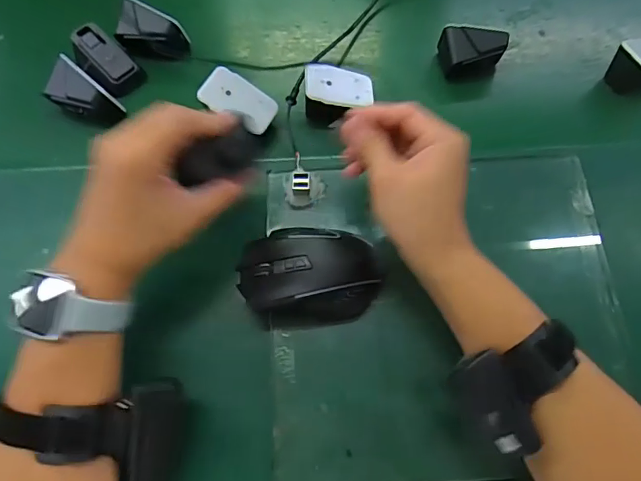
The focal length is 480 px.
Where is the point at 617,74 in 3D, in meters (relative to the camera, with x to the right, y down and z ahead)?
(0.310, -0.174, 0.481)

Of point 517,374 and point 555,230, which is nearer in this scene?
point 517,374

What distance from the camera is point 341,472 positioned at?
1.231ft

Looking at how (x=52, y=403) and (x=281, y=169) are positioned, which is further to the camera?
(x=281, y=169)

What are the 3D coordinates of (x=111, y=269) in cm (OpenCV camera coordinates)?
(-13.8, 1.9, 33.0)

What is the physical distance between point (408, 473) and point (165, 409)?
0.19 metres

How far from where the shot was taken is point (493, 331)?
0.33m

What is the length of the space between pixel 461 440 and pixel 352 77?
0.34 m

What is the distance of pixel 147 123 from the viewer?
32.7cm

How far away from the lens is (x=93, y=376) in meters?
0.33

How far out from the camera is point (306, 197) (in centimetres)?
44.1

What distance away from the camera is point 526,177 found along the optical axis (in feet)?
1.50

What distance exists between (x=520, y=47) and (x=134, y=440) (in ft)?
1.74

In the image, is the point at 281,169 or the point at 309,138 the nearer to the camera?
the point at 281,169

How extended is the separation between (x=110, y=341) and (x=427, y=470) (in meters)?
0.25

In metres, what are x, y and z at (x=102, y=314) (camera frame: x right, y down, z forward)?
(-0.144, 0.049, 0.330)

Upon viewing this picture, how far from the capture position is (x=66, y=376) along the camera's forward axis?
32.2 centimetres

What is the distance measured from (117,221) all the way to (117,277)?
3.9 centimetres

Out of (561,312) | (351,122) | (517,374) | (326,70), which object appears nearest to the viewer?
(517,374)

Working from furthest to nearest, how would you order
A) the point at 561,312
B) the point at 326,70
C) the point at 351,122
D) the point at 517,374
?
the point at 326,70 → the point at 561,312 → the point at 351,122 → the point at 517,374

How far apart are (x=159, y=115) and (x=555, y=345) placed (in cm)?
31.1

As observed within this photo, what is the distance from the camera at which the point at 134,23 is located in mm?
501

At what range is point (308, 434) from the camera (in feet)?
1.26
